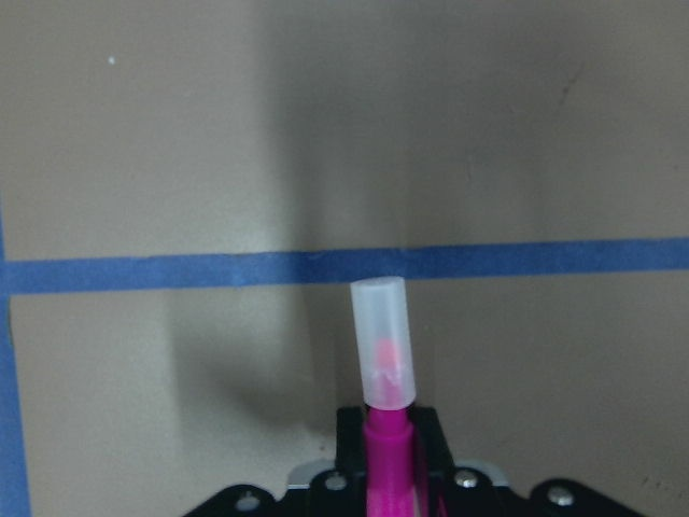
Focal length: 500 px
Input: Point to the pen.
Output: (x=385, y=464)
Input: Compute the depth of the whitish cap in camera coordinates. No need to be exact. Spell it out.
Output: five inches
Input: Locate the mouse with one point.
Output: not in frame
